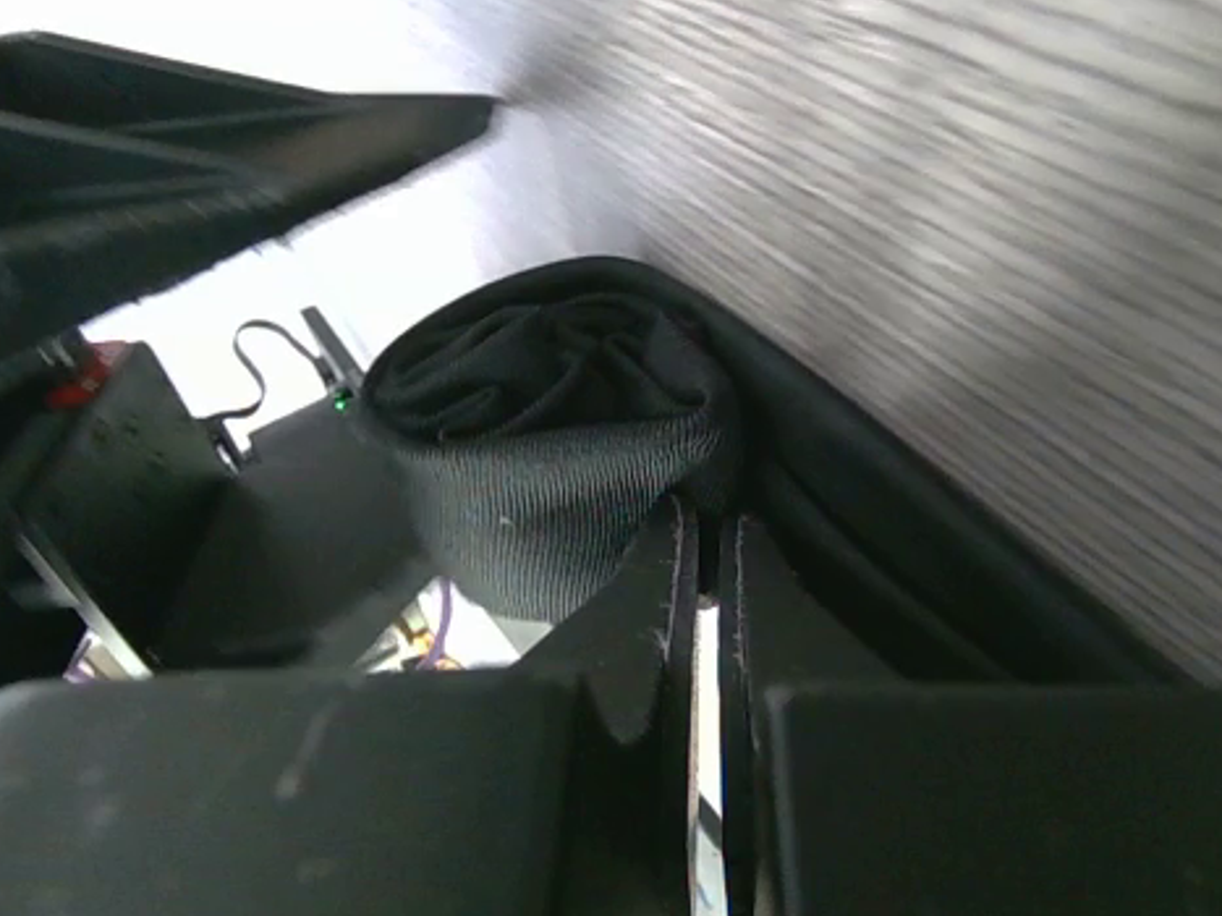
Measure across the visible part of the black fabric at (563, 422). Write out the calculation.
True span ≈ 4.8 cm
Opposite edges: (416, 521), (693, 336)
Span in pixels = √((693 - 416)² + (521 - 336)²) = 333 px
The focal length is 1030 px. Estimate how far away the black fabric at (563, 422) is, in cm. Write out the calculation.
Depth = focal length × true span / span in pixels = 1030 × 4.8 / 333 = 14.8 cm
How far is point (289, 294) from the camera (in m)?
0.630
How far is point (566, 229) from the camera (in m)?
0.180
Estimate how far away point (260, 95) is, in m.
0.166
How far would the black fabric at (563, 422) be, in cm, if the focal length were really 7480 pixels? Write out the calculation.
Depth = focal length × true span / span in pixels = 7480 × 4.8 / 333 = 107.8 cm
